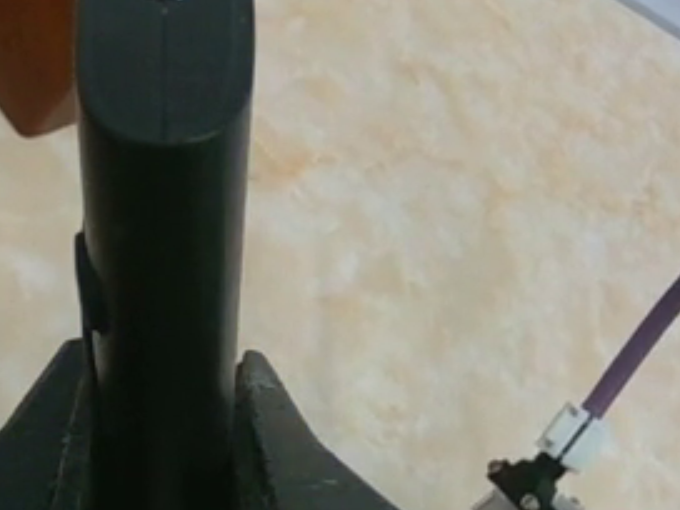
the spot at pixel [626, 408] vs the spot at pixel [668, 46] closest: the spot at pixel [626, 408]
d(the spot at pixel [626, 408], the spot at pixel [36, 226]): 14.8 inches
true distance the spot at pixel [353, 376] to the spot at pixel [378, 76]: 7.1 inches
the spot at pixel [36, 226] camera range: 16.4 inches
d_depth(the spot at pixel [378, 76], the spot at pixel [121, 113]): 20.6 inches
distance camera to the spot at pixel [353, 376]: 20.0 inches
